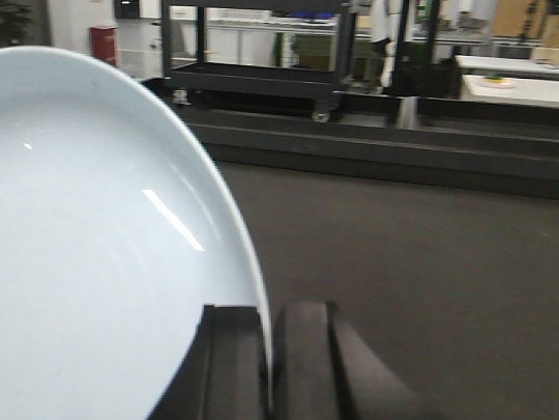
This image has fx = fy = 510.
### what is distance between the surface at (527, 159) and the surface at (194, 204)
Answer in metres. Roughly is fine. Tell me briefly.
About 1.00 meters, straight-line.

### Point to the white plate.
(59, 257)

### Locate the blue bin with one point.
This image doesn't seem to have a blue bin in it.

